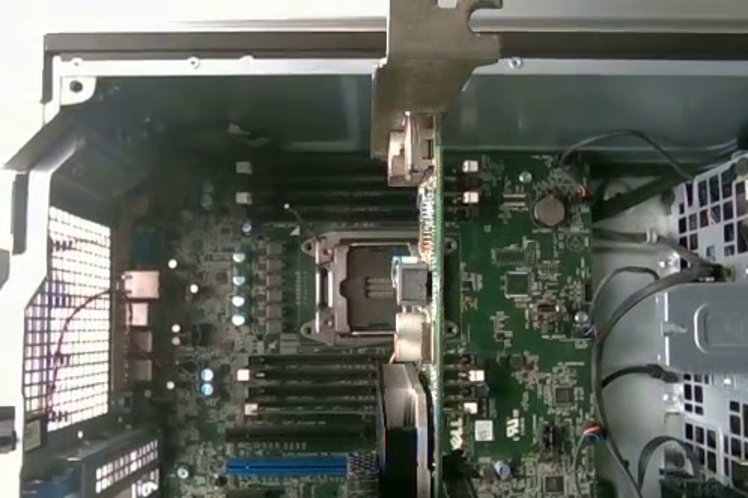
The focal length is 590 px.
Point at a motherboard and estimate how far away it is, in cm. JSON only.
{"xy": [295, 255], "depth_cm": 39.6}
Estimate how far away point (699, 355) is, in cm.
31.4
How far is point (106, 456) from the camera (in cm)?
30.9
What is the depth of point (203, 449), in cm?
38.9
